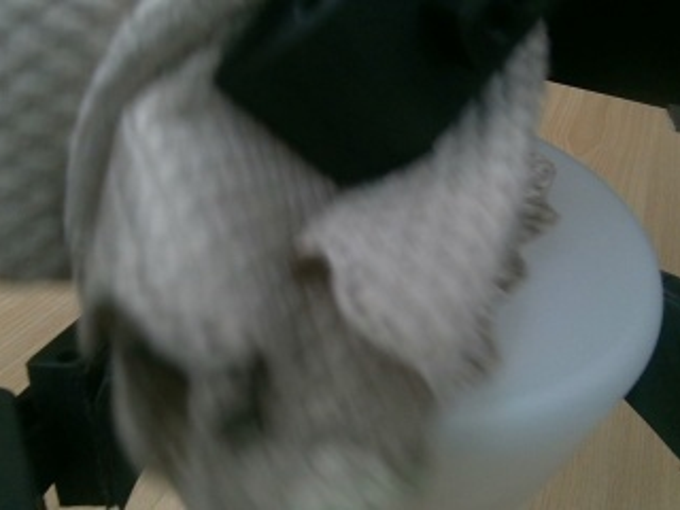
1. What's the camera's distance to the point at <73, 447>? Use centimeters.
Around 6.6 cm
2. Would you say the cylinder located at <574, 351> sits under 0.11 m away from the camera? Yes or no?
Yes
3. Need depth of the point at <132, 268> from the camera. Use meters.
Around 0.042 m
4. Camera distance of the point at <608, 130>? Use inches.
Around 13.8 in
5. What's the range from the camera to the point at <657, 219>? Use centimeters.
Around 27.4 cm
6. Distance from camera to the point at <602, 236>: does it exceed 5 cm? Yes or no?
Yes
